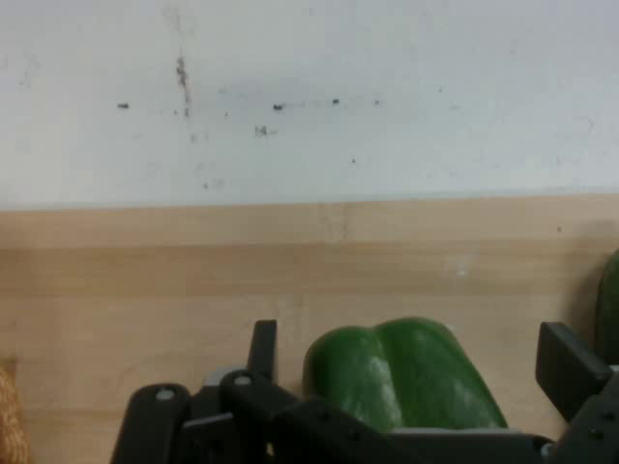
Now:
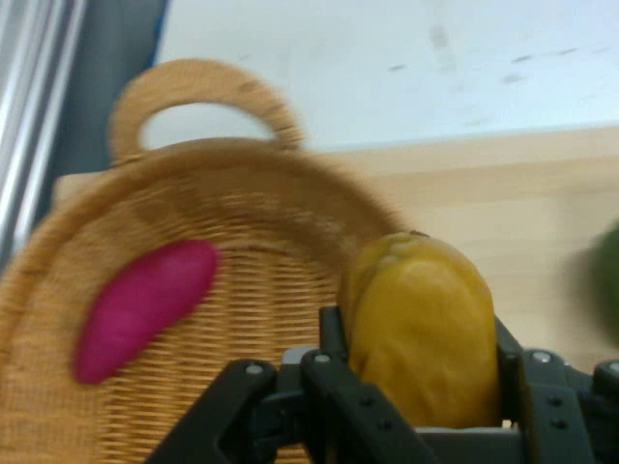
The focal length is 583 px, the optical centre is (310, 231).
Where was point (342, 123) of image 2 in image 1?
[35, 174]
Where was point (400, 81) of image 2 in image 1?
[123, 124]
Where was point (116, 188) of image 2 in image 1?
out of view
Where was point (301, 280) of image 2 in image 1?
out of view
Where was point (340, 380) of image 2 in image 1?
on the gripper
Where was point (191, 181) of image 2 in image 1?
out of view
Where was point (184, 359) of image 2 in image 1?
out of view
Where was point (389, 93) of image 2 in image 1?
[105, 138]
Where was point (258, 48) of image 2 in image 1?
out of view
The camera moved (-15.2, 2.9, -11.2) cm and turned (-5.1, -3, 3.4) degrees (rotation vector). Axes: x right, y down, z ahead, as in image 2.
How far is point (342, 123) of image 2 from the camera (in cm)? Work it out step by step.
Match in image 1: (35, 174)
Lens distortion: small
Without the rotation = (35, 174) rotated by (5.1, 3, -3.4) degrees = (64, 138)
Parallax in x = 64 - 342 = -278 px
Pixels from centre = 64 - 310 = -246 px
Depth = (focal length × move right - pixels from centre × move ahead) / parallax = (583 × (-15.2) - (-246) × (-11.2)) / (-278) = (-8861.6 - 2755.2) / (-278) = -11616.8 / (-278) = 41.8 cm
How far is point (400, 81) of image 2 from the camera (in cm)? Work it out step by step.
Match in image 1: (123, 124)
Lens distortion: small
Without the rotation = (123, 124) rotated by (5.1, 3, -3.4) degrees = (145, 82)
Parallax in x = 145 - 400 = -255 px
Pixels from centre = 145 - 310 = -165 px
Depth = (focal length × move right - pixels from centre × move ahead) / parallax = (583 × (-15.2) - (-165) × (-11.2)) / (-255) = (-8861.6 - 1848) / (-255) = -10709.6 / (-255) = 42.0 cm
